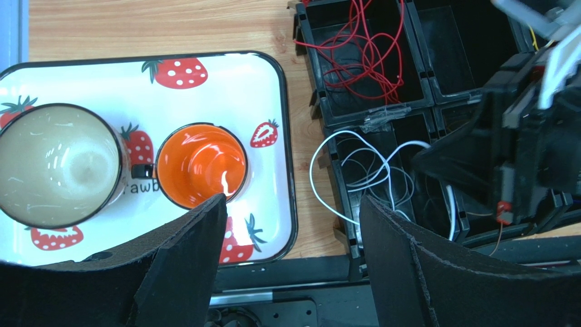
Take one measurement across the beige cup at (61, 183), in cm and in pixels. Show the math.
True size ≈ 12.8 cm
Edges: (61, 104), (61, 227)
Size in pixels = 227 - 104 = 123 px
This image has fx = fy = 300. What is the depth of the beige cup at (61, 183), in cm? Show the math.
Depth = focal length * true size / size in pixels = 300 * 12.8 / 123 = 31.2 cm
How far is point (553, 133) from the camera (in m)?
0.165
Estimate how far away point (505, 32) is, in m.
0.324
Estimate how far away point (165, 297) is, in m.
0.078
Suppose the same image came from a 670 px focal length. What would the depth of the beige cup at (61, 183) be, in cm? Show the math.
Depth = focal length * true size / size in pixels = 670 * 12.8 / 123 = 69.7 cm
